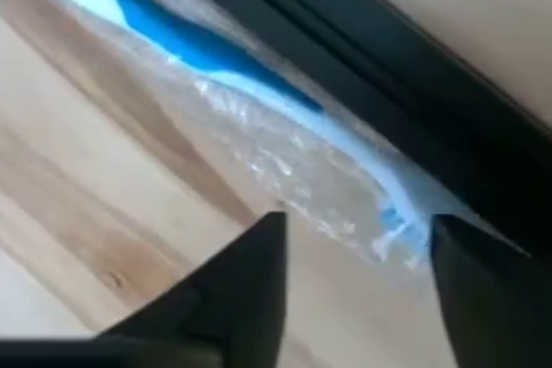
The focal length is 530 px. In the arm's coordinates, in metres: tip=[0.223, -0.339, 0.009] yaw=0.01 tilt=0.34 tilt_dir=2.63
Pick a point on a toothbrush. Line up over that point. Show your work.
Toothbrush: at (190, 44)
Where the gripper would land: (376, 209)
Error right in the image ≈ -0.043 m
Error up in the image ≈ 0.038 m
Image right, in the arm's axes = (cos(yaw), sin(yaw)) = (cos(0.01), sin(0.01)) = (1.000, 0.010)
Image up, in the arm's axes = (-sin(yaw), cos(yaw)) = (-0.010, 1.000)
Move = error right × image right + error up × image up = -0.043 × (1.000, 0.010) + 0.038 × (-0.010, 1.000) = (-0.043, 0.038) m
New position = tip + move = (0.223, -0.339) + (-0.043, 0.038) = (0.180, -0.301) m
Distance to move = √((-0.043)² + 0.038²) = 0.057 m
Lined up to begin with (within 0.02 m)? 0.057 ≥ 0.02, so no
